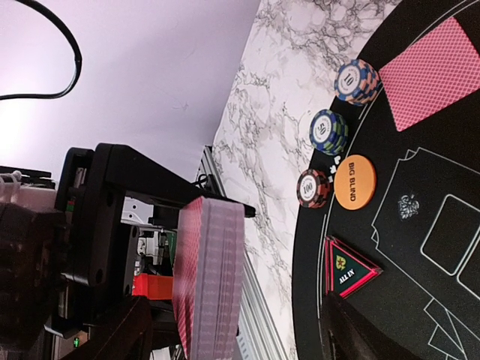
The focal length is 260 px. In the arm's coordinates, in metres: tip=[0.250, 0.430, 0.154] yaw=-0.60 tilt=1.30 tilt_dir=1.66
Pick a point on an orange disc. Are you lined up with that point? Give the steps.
Orange disc: pixel (355, 176)
Going straight down, the gripper lands at: (236, 309)
Error right in the image: about -0.039 m (measured parallel to the ground, though from here the point appears right of the landing spot)
Error up in the image: about 0.092 m
Image right, in the arm's axes = (cos(yaw), sin(yaw)) = (cos(-0.60), sin(-0.60)) = (0.825, -0.565)
Image up, in the arm's axes = (-sin(yaw), cos(yaw)) = (0.565, 0.825)
Move = error right * image right + error up * image up = -0.039 * (0.825, -0.565) + 0.092 * (0.565, 0.825) = (0.020, 0.098) m
New position = tip + move = (0.250, 0.430) + (0.020, 0.098) = (0.270, 0.528) m
Length of the move = sqrt(0.020^2 + 0.098^2) = 0.100 m
Lined up (within 0.02 m)? 0.100 >= 0.02, so no
